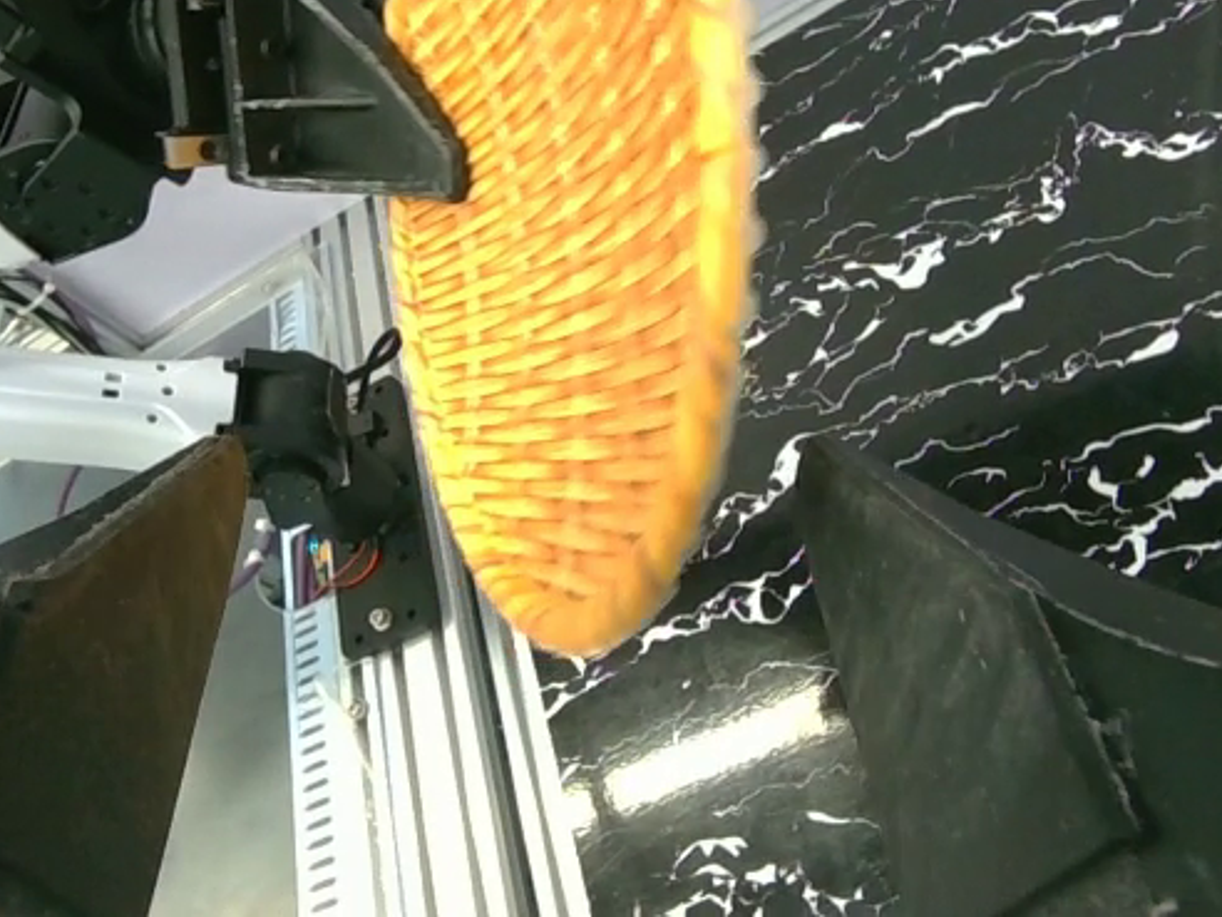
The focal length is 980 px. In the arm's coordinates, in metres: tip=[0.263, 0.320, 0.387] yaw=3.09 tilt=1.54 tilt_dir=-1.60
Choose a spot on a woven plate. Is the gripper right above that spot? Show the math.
Woven plate: at (567, 11)
Going straight down, the gripper lands at: (594, 530)
Error right in the image ≈ 0.021 m (measured in the arm's xy plane; from this camera angle, the point appears left of the landing spot)
Error up in the image ≈ 0.074 m
Image right, in the arm's axes = (cos(yaw), sin(yaw)) = (cos(3.09), sin(3.09)) = (-0.999, 0.052)
Image up, in the arm's axes = (-sin(yaw), cos(yaw)) = (-0.052, -0.999)
Move = error right · image right + error up · image up = 0.021 · (-0.999, 0.052) + 0.074 · (-0.052, -0.999) = (-0.025, -0.073) m
Goal = tip + move = (0.263, 0.320) + (-0.025, -0.073) = (0.238, 0.247) m
Distance to move = √((-0.025)² + (-0.073)²) = 0.077 m
Lined up (within 0.02 m)? 0.077 ≥ 0.02, so no
